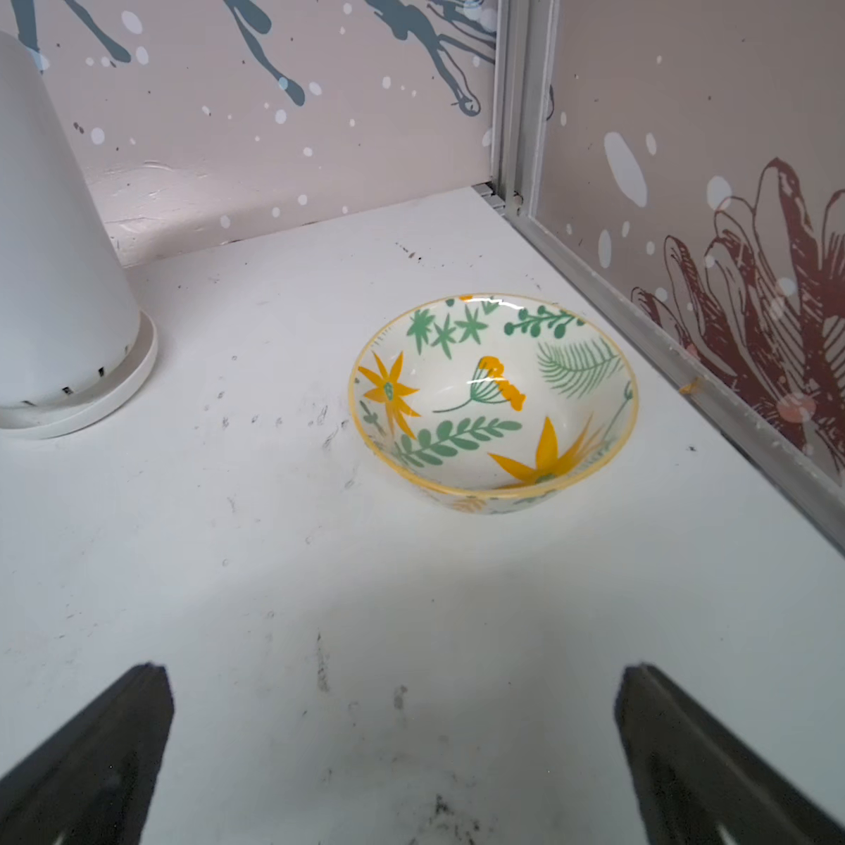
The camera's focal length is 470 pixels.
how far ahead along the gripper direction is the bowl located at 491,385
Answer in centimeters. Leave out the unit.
17.8
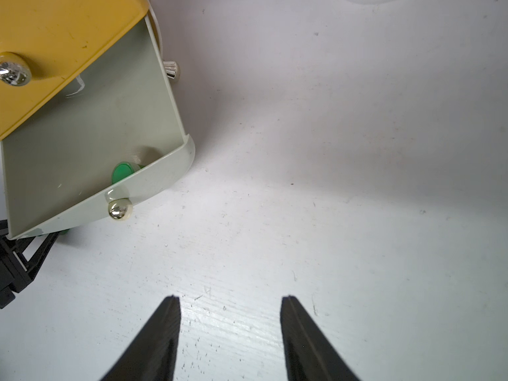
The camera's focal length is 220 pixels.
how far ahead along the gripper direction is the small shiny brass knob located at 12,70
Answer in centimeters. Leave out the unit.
12.4
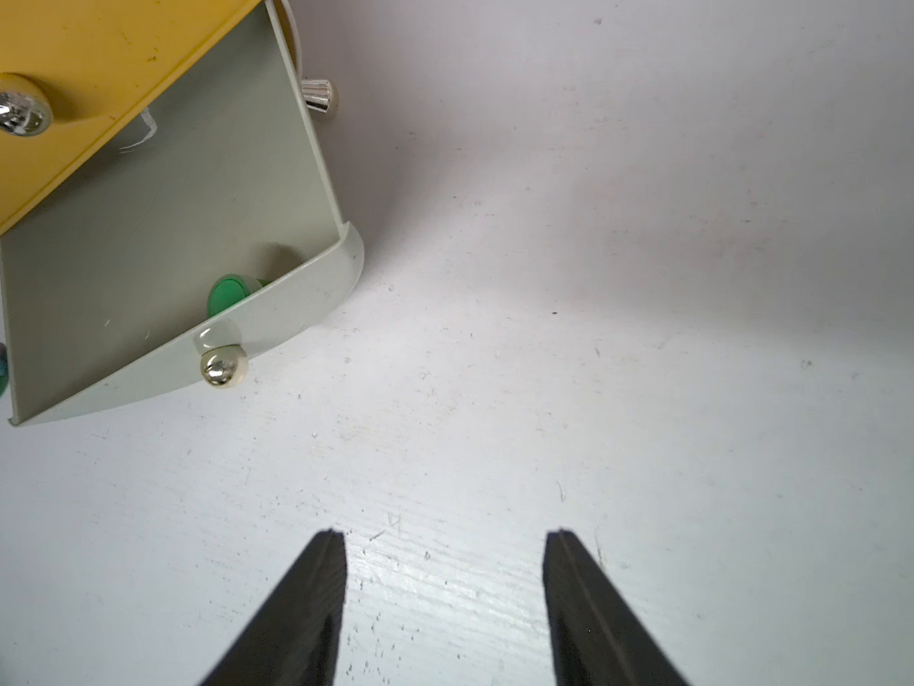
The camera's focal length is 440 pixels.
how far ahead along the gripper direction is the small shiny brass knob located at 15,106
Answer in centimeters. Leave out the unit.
13.1
